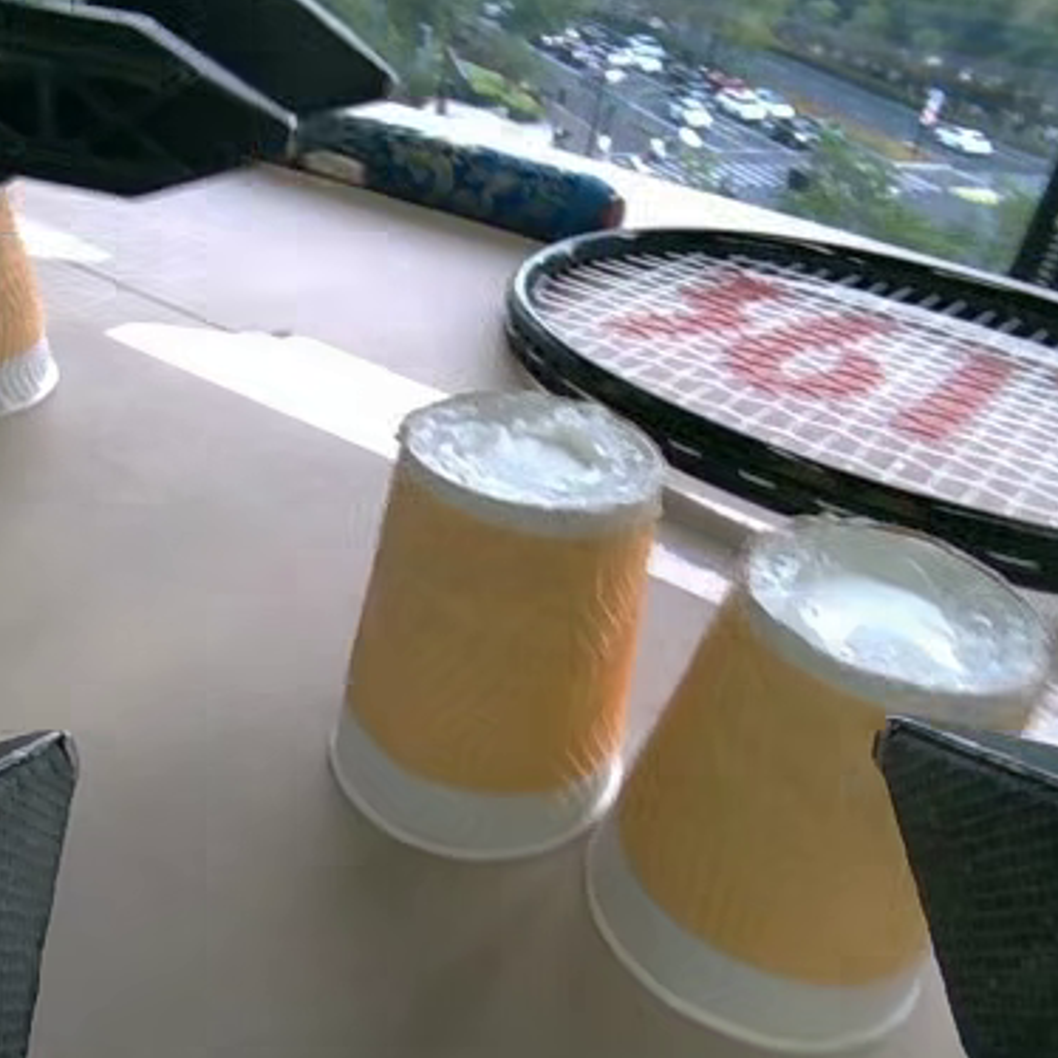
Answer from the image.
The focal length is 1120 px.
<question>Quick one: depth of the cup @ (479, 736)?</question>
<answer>about 231 mm</answer>
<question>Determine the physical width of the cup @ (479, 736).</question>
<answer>about 56 mm</answer>
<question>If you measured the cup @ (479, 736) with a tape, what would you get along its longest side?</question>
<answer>about 101 mm</answer>
